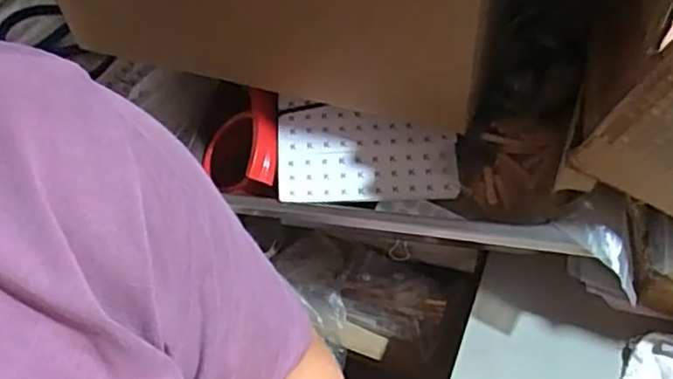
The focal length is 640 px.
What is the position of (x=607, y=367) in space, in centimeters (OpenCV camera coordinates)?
(18.1, 11.9, 42.9)

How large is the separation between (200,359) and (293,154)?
223 mm

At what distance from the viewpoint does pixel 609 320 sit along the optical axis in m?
0.453

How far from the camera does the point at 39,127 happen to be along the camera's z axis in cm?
18.8

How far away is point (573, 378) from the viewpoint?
425 mm

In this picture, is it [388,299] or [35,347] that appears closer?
[35,347]

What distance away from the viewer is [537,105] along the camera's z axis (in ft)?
1.617

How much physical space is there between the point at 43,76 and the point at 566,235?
0.979 feet

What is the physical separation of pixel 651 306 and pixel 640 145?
0.160m

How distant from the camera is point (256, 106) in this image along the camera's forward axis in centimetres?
47.4

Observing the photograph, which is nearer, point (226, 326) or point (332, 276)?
point (226, 326)

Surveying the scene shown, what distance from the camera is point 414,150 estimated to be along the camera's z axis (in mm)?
457

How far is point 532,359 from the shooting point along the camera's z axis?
0.435 m

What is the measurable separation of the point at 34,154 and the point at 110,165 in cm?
2.3

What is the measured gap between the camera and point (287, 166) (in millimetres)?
457

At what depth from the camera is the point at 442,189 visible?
44.9 cm

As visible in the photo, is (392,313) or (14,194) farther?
(392,313)

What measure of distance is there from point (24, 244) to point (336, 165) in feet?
0.962

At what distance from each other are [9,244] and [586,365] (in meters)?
0.377

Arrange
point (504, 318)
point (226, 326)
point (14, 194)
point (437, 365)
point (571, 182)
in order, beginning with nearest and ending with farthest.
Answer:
point (14, 194)
point (226, 326)
point (571, 182)
point (504, 318)
point (437, 365)

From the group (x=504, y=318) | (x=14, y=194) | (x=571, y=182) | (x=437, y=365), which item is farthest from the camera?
(x=437, y=365)

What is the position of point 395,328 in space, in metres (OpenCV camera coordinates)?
(0.048, 0.113, 0.520)

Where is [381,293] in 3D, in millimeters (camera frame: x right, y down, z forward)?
(37, 86, 528)
